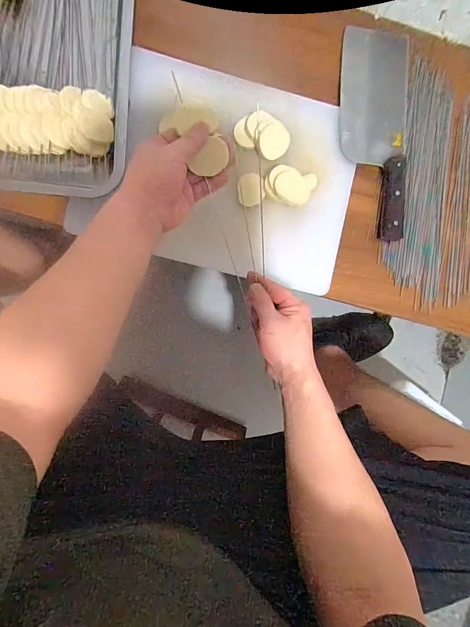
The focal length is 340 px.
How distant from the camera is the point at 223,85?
45.9 centimetres

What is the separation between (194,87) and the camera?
45.3cm

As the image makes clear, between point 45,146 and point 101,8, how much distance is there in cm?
20.5

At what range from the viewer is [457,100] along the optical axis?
519mm

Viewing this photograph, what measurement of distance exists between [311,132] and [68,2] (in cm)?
36.2

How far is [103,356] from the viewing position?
0.31 meters

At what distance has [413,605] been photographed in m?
0.29

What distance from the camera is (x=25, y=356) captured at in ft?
0.85

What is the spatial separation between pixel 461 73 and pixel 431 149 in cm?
13.4

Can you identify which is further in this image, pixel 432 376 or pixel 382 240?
pixel 432 376

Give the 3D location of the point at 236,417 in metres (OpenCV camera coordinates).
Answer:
(0.003, 0.238, 0.782)

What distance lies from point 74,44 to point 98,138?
0.14m

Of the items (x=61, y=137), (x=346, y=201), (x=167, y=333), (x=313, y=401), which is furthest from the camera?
(x=167, y=333)

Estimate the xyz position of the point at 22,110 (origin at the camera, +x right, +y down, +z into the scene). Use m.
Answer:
(-0.259, -0.247, 0.417)

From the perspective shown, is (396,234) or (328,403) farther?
(396,234)

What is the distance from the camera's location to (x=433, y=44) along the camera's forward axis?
514 mm

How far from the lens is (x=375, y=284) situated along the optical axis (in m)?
0.51

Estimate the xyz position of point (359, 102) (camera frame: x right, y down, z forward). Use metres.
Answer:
(0.182, -0.308, 0.500)

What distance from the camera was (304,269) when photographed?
19.67 inches

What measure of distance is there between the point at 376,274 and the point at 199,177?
29.3 centimetres

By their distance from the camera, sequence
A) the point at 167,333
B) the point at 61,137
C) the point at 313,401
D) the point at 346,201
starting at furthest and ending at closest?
1. the point at 167,333
2. the point at 346,201
3. the point at 61,137
4. the point at 313,401

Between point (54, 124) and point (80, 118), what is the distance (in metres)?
0.03
